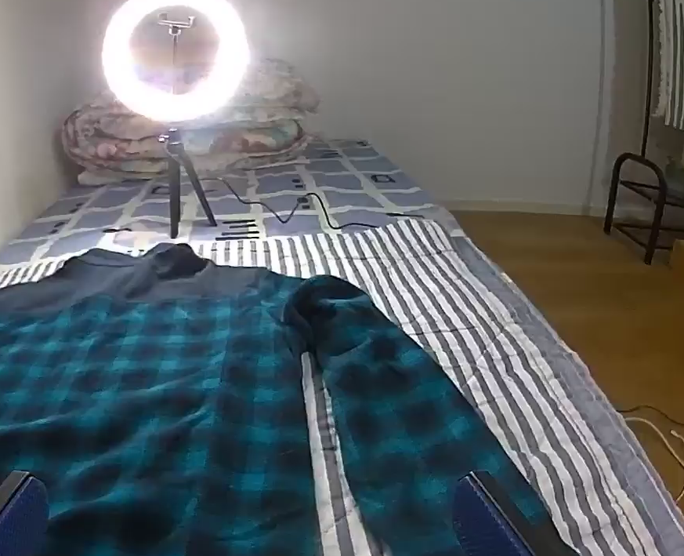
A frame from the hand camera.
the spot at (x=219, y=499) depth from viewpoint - 33 centimetres
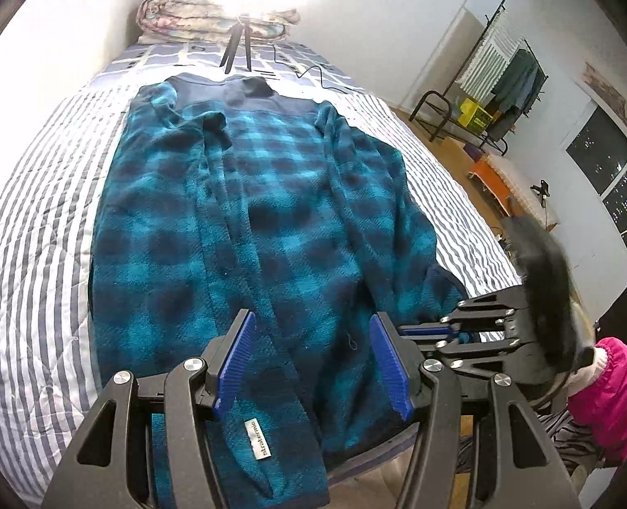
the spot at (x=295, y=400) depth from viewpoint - 16 centimetres
